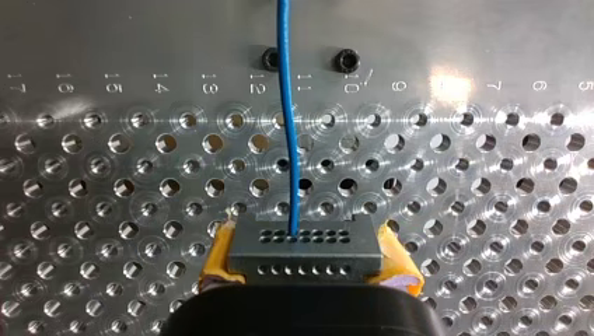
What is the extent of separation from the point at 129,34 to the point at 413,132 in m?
0.126

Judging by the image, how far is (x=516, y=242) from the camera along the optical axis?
20.0 centimetres

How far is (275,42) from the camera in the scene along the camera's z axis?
0.571ft

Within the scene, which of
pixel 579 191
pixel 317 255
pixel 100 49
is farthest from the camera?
pixel 579 191

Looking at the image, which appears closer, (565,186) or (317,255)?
(317,255)

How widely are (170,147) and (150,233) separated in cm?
4.2

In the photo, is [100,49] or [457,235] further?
[457,235]

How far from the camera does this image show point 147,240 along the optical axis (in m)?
0.196

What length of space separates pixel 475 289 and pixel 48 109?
21.1cm

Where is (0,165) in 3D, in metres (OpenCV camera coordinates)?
(-0.130, -0.006, 0.185)

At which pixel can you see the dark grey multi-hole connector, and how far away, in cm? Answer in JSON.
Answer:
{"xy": [306, 254], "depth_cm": 10.5}

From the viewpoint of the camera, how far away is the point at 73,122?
0.181 m

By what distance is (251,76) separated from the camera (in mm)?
177

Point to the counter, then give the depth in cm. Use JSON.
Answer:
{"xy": [174, 42], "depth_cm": 17.3}

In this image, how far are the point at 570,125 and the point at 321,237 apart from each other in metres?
0.141

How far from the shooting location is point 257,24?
0.172 m

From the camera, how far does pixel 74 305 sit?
20.3 centimetres

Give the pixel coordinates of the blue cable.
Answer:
(285, 105)

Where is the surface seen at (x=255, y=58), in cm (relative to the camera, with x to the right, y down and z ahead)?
(-1.8, -5.1, 17.6)

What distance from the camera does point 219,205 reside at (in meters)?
0.192
